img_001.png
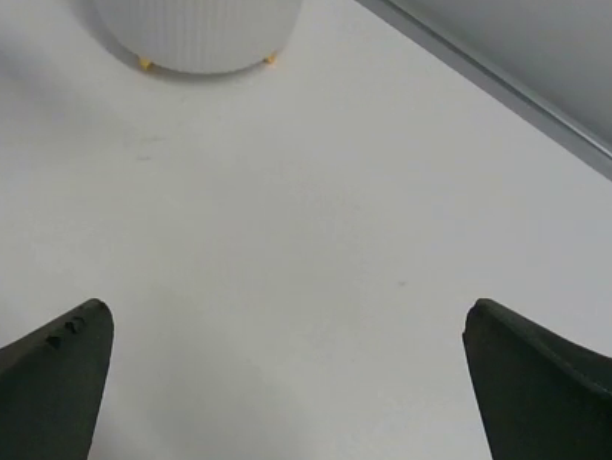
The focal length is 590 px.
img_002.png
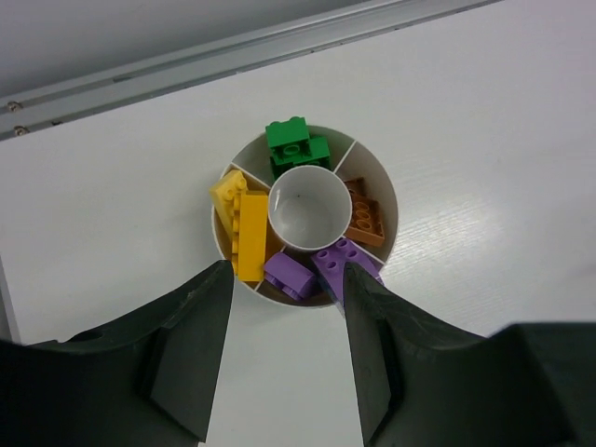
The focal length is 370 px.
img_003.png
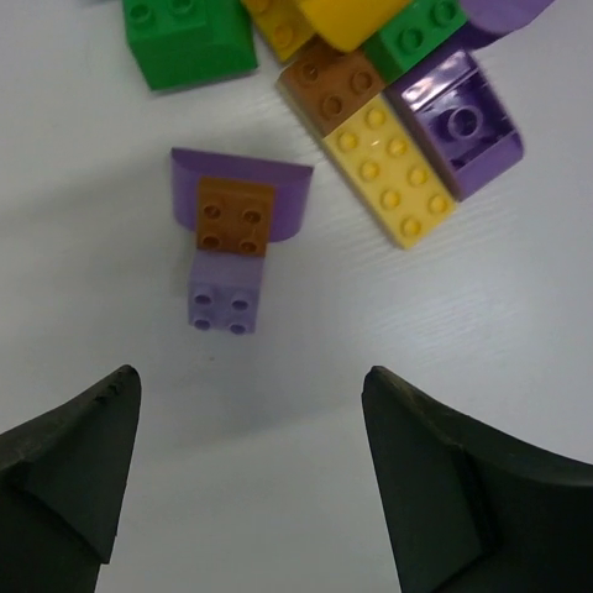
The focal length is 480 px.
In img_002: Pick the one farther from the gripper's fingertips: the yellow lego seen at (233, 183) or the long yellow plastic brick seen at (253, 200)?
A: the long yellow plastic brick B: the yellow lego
B
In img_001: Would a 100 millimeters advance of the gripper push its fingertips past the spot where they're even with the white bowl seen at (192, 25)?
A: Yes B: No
B
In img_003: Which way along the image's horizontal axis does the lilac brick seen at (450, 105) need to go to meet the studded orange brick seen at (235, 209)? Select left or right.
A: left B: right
A
